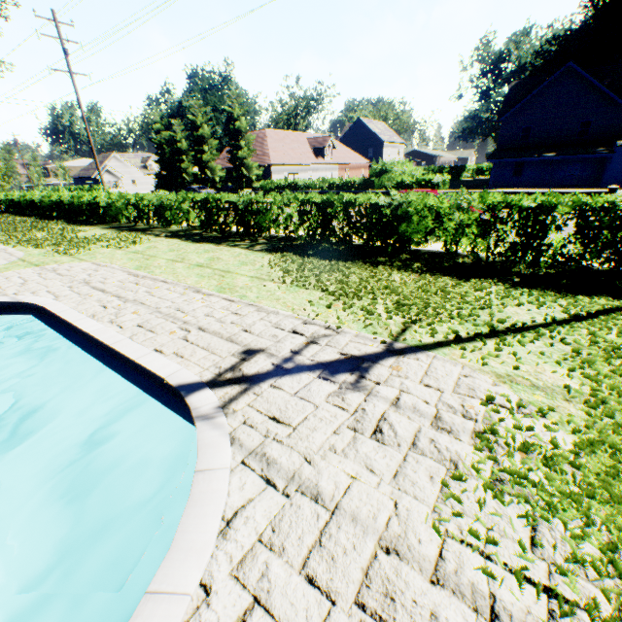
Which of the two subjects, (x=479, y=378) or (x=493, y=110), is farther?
(x=493, y=110)

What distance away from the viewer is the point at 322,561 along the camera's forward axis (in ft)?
7.32

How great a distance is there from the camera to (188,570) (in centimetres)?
218

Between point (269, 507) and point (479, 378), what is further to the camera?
point (479, 378)

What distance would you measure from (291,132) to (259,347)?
47.4 meters

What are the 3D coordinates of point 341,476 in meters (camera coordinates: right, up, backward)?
(0.28, -1.51, -2.84)

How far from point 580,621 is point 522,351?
335 cm

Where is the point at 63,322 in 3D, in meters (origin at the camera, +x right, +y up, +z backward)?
(-5.29, -0.24, -6.65)

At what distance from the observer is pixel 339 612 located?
6.46ft

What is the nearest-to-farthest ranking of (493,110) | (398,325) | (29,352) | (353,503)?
1. (353,503)
2. (398,325)
3. (29,352)
4. (493,110)

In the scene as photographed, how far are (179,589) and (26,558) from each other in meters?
5.16

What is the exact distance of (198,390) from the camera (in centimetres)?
401

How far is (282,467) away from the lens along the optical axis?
2.95 m

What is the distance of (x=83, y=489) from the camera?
615 centimetres

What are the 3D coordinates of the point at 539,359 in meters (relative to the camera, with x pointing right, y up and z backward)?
(3.24, -0.68, -4.40)

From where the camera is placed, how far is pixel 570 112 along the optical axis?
3162 centimetres

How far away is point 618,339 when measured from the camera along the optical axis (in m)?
4.64

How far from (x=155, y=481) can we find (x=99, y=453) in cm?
175

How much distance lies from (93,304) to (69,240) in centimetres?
1014

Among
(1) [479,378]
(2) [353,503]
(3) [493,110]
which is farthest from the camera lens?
(3) [493,110]

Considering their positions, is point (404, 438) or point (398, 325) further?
point (398, 325)

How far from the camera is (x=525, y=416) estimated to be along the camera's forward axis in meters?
3.38

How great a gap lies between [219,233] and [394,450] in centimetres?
1402
